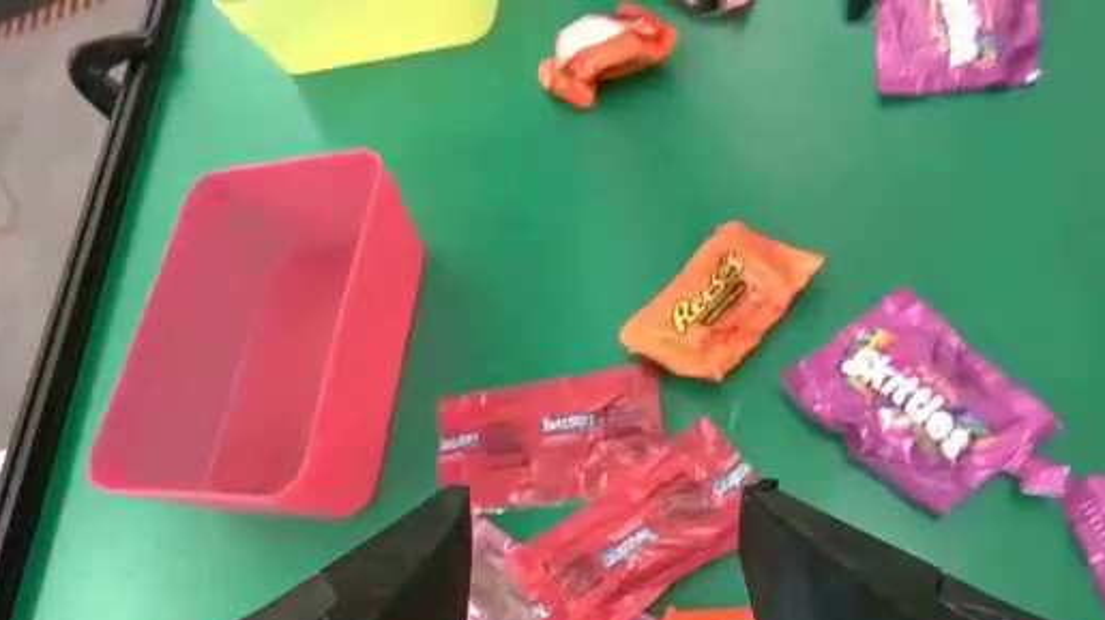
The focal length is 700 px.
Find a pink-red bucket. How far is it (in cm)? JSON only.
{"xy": [262, 346], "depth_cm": 40.8}
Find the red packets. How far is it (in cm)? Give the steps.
Pixel: (593, 539)
Edges: (538, 610), (739, 459)
Apparent span = √((739 - 538)² + (610 - 459)²) = 251 px
Actual span ≈ 10.7 cm
Distance = focal length × actual span / apparent span = 700 × 10.7 / 251 = 29.8 cm
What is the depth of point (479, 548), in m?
0.317
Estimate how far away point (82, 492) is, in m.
0.413
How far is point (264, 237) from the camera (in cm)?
41.3
